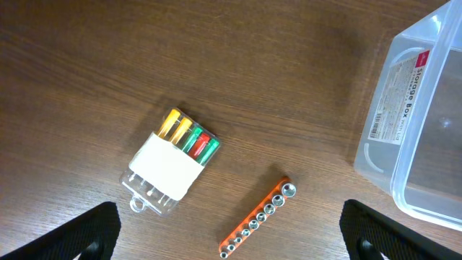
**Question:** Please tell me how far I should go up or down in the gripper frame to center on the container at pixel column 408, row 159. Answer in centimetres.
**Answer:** down: 2.5 cm

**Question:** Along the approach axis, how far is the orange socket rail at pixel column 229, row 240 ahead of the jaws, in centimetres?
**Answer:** about 11.9 cm

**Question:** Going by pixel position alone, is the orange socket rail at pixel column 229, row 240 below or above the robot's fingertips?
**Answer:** below

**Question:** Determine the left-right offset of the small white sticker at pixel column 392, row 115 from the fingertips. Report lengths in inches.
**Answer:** right: 5.8 in

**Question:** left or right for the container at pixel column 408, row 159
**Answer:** right

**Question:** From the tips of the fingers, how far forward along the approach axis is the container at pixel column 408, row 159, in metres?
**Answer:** about 0.078 m

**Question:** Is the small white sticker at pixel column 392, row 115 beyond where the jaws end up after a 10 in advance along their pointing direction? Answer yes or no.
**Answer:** no

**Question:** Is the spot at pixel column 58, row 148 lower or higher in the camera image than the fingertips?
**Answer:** higher

